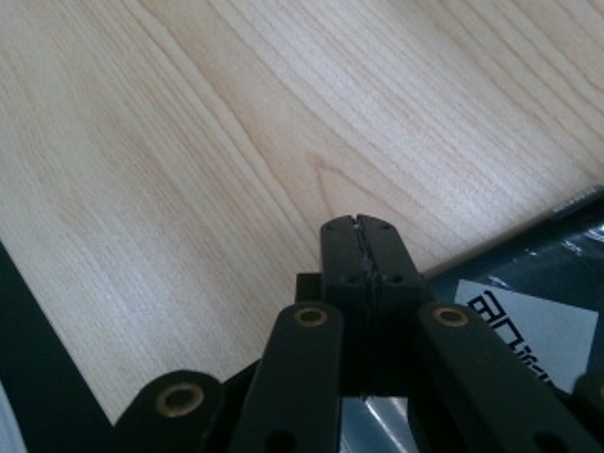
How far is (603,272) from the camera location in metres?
0.089

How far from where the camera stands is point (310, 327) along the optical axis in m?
0.070

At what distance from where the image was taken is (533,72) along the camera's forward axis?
11.8 centimetres

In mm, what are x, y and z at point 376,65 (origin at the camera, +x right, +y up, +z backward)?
(23, 50, -127)

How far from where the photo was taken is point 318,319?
7.3 centimetres

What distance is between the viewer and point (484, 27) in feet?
0.400

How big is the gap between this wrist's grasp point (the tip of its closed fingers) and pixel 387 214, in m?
0.019

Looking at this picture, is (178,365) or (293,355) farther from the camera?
(178,365)

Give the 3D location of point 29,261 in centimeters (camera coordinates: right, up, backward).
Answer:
(-9.2, -1.2, -14.1)

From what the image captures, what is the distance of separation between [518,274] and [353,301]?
4.2 cm

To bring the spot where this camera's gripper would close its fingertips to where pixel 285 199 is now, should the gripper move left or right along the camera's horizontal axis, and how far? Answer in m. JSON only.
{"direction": "left", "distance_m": 0.019}

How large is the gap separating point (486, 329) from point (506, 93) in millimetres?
82

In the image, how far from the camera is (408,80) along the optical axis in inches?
4.90

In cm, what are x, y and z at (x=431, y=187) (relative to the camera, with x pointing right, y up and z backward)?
(3.8, 1.1, -11.9)

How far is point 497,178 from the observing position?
116 millimetres

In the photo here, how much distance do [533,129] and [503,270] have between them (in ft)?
0.163

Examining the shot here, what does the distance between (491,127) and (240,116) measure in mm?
77

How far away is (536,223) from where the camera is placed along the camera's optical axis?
103 millimetres

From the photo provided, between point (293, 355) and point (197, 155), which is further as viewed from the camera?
point (197, 155)

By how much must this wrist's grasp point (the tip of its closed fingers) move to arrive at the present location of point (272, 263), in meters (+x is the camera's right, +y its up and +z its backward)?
(-0.023, -0.003, -0.014)

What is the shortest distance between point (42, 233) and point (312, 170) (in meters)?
0.094

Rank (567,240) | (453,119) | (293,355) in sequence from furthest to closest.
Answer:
1. (453,119)
2. (567,240)
3. (293,355)

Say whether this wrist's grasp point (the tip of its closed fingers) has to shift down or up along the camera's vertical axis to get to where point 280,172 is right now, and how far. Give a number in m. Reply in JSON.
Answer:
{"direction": "up", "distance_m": 0.025}

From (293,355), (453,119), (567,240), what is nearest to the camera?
(293,355)

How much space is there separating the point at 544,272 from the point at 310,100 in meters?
0.082

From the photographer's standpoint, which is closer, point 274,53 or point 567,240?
point 567,240

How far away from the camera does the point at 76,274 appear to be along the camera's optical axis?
13.7cm
